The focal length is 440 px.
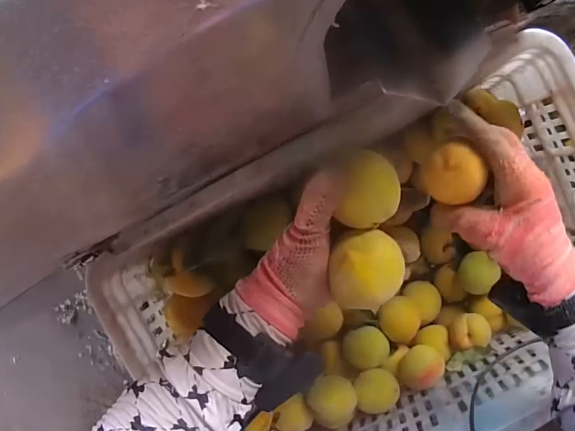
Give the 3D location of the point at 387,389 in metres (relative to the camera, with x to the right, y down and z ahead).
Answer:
(0.118, 0.213, 0.496)

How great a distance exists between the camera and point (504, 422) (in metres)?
0.36

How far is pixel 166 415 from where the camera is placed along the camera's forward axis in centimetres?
29.5

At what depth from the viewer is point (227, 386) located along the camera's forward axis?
31.5cm

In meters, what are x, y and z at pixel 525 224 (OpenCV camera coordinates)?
(0.172, 0.007, 0.287)

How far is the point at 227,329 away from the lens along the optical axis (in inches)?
12.86

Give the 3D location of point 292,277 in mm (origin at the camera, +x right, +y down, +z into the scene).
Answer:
(3, 46, 325)

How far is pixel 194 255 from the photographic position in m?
0.44

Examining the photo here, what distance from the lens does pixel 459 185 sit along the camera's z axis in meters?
0.31

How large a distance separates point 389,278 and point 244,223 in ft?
0.69

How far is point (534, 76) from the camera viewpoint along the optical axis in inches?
15.68

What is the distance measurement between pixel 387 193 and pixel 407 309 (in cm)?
27.2

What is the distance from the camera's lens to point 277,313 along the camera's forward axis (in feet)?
1.08

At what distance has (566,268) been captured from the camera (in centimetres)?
28.0
